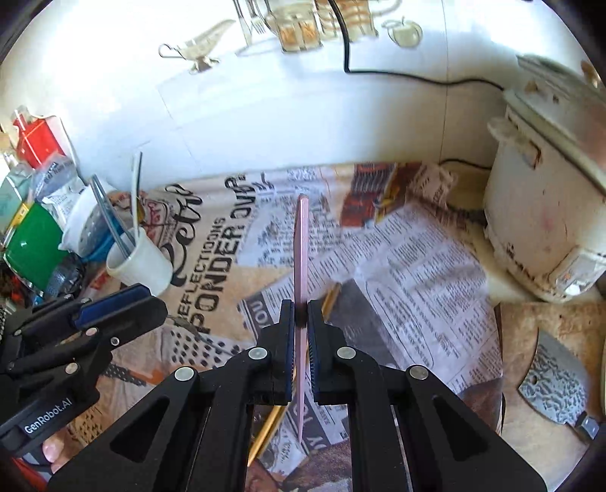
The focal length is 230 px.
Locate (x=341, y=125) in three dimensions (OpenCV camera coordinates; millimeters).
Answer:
(67, -186, 312)

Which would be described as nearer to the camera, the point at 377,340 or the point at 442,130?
the point at 377,340

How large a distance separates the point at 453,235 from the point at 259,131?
340 millimetres

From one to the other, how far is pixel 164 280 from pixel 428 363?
1.288 feet

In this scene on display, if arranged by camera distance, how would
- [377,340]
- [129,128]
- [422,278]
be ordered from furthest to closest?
[129,128]
[422,278]
[377,340]

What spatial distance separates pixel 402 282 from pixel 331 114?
10.05 inches

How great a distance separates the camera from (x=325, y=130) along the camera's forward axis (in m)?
0.322

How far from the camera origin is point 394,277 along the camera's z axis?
0.897 feet

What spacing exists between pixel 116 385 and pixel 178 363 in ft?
0.496

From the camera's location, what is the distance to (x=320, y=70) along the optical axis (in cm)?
24.6

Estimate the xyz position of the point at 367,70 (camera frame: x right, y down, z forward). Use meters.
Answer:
(0.095, -0.239, 0.234)

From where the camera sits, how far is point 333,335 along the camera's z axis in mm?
90

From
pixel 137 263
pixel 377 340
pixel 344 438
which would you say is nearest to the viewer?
pixel 344 438

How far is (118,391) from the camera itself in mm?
241

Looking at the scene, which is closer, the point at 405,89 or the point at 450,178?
the point at 405,89

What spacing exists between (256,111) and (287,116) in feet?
0.160

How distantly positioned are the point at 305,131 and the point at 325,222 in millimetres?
148

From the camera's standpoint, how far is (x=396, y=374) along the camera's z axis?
2.69 inches

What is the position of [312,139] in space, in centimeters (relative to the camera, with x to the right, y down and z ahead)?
(2.5, -17.3, 33.9)

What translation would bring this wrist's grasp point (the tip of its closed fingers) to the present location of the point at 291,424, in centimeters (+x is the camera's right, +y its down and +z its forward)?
(-0.7, 14.8, 6.7)

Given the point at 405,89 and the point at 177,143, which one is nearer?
the point at 405,89

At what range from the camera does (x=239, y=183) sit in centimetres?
38.7

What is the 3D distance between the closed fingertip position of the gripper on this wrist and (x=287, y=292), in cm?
17.0

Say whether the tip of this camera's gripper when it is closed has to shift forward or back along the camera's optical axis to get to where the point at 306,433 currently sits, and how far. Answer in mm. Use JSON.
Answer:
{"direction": "forward", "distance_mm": 59}

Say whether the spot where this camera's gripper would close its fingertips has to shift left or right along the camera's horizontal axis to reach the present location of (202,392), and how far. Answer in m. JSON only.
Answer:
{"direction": "left", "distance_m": 0.032}

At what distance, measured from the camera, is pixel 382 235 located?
319 millimetres

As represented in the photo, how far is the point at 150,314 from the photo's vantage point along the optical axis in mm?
109
